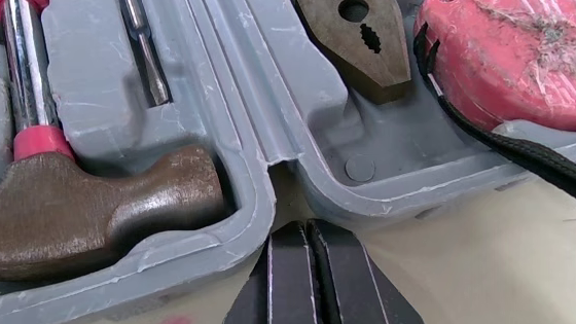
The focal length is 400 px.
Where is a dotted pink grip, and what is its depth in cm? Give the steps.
Pixel: (36, 140)
Endpoints: (15, 143), (67, 141)
Apparent span = sqrt((67 - 15)^2 + (143 - 141)^2) = 52 px
Physical span ≈ 1.2 cm
Depth = focal length * physical span / apparent span = 400 * 1.2 / 52 = 9.2 cm
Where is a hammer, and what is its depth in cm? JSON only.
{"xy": [55, 220], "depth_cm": 8.3}
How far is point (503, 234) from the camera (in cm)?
10.9
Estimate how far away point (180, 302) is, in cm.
9.9
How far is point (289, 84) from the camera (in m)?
0.100
